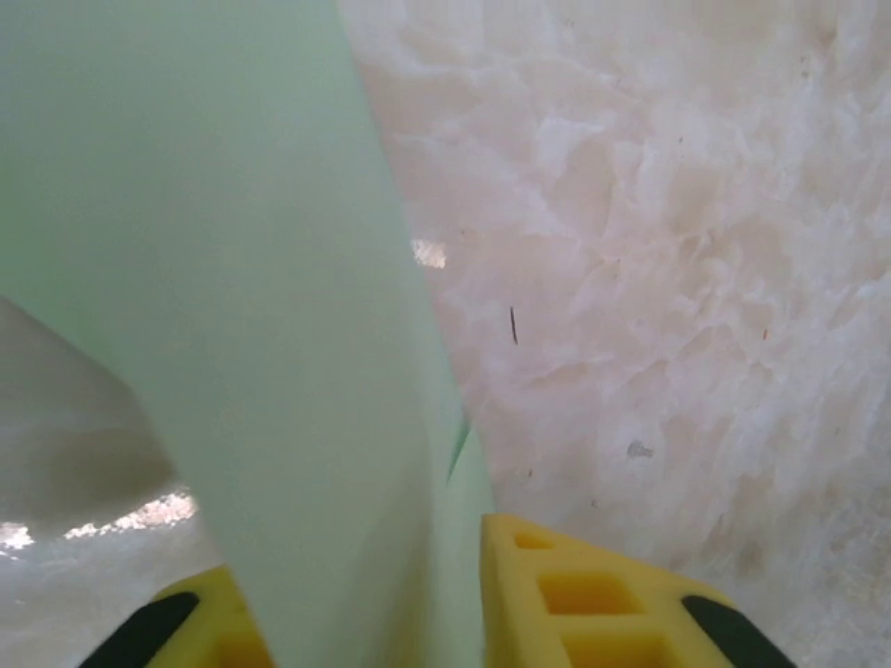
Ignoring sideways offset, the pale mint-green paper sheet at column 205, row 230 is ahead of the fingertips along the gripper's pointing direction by 2.6 centimeters.
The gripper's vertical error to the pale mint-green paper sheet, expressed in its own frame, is 4.7 centimeters up.
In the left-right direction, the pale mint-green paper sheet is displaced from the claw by 4.2 centimeters left.
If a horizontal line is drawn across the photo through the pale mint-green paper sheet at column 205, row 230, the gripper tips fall below it.
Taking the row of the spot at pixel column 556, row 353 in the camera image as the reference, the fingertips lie below it.
